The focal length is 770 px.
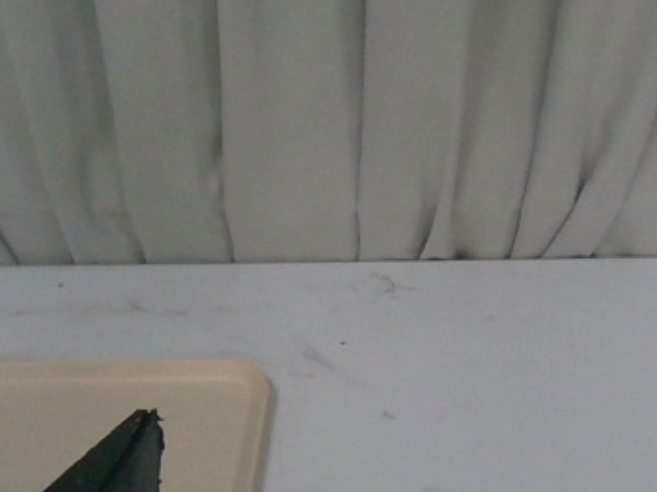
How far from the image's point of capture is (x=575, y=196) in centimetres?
57.2

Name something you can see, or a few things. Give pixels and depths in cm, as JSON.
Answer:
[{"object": "white table", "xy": [571, 349], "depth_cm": 52.2}, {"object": "pale pleated curtain", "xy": [380, 2], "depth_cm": 48.3}]

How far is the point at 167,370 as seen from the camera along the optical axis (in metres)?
0.51

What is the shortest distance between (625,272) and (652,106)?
0.15 m

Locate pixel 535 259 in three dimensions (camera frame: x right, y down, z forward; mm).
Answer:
(172, 11, 623)

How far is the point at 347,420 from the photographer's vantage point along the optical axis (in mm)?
474

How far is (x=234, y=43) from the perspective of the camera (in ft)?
1.67

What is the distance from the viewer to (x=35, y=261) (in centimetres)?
64.5

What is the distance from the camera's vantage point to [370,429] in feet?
1.53

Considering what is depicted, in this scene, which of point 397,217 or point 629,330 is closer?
point 629,330

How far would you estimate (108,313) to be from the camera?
0.58 meters

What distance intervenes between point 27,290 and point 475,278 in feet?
1.16

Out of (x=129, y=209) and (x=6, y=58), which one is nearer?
(x=6, y=58)

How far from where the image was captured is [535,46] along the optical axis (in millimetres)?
510

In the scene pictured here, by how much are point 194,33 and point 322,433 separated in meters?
0.27

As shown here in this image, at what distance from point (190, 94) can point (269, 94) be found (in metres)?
0.05

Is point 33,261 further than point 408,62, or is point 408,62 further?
point 33,261

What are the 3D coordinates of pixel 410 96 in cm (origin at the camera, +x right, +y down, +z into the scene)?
(5.7, -10.2, 51.9)
